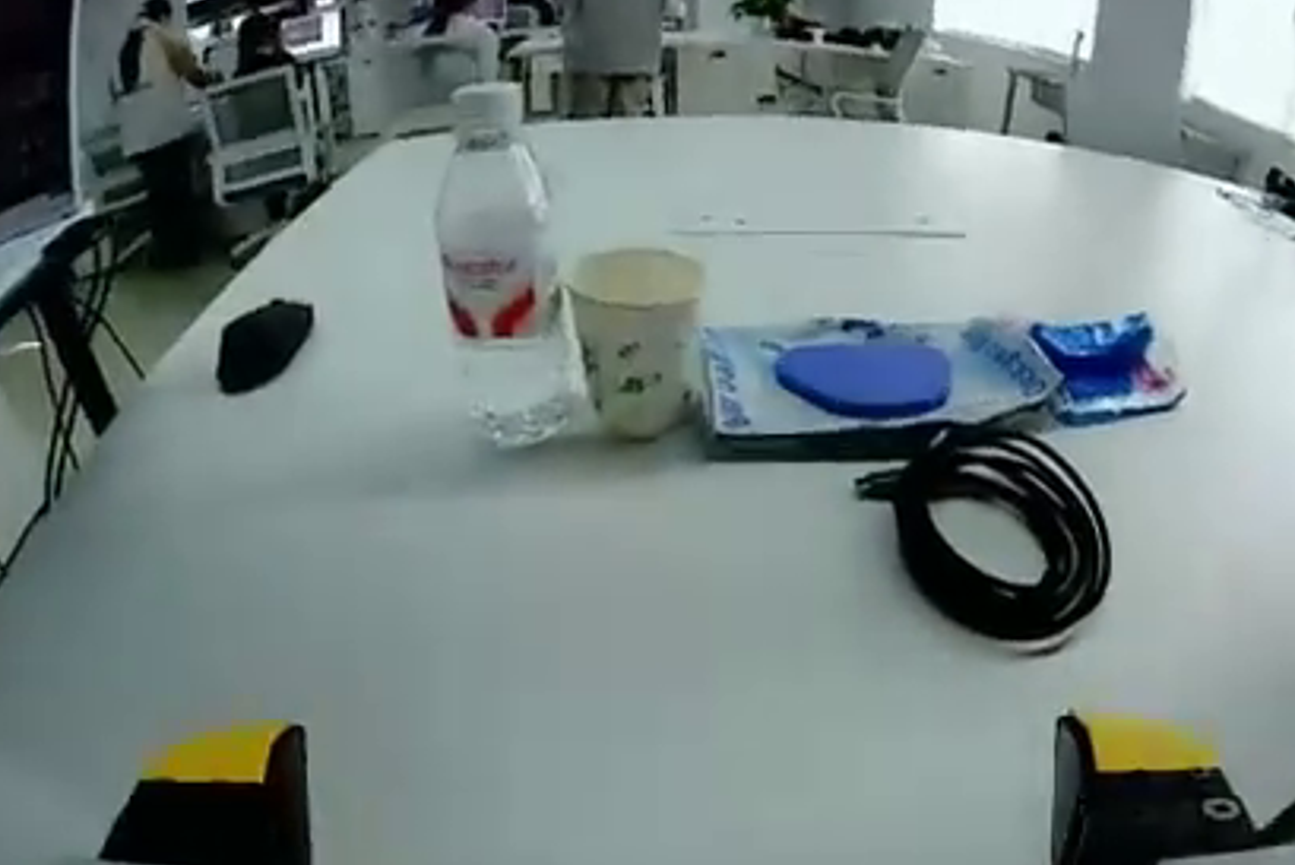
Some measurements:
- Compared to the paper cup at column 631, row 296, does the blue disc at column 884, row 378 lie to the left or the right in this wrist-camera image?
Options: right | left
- right
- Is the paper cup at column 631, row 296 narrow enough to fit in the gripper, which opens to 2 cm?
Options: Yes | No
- No
